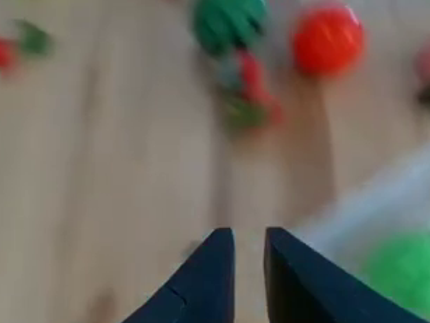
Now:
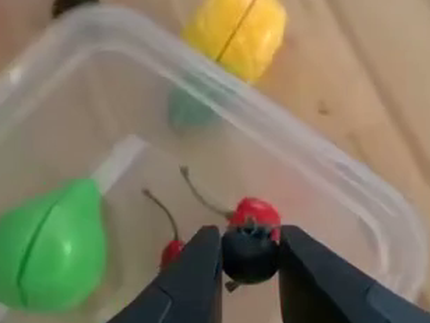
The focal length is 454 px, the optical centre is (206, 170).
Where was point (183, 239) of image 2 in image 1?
out of view
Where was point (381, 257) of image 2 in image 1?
out of view
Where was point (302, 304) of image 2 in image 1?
on the gripper
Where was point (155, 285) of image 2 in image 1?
on the gripper
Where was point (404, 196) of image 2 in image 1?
out of view
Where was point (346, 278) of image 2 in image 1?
on the gripper
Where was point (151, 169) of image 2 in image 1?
out of view
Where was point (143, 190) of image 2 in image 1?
out of view
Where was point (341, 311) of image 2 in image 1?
on the gripper
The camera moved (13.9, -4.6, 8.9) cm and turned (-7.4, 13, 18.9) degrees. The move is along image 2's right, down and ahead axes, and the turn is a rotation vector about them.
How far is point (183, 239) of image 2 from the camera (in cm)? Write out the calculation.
Same point in image 1: out of view, so can't triangulate
Depth ≈ 23.0 cm
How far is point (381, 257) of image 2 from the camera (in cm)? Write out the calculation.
Same point in image 1: out of view, so can't triangulate
Depth ≈ 23.2 cm
